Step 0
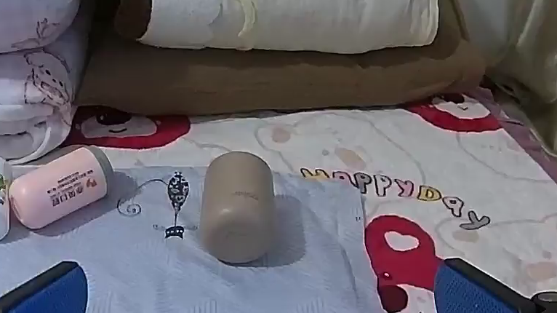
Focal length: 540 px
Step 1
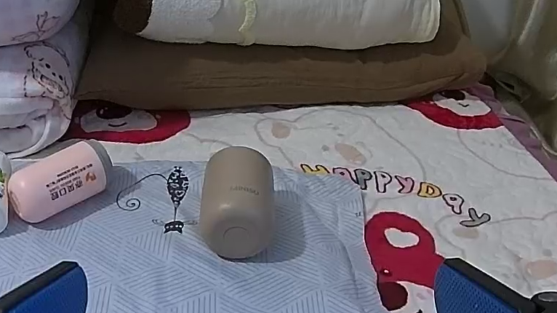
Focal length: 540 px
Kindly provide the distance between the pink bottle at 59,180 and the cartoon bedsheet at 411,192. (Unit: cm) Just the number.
44.1
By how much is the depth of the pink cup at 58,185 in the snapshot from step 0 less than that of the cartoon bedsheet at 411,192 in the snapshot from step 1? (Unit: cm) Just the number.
14.6
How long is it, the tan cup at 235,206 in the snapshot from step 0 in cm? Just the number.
12.2
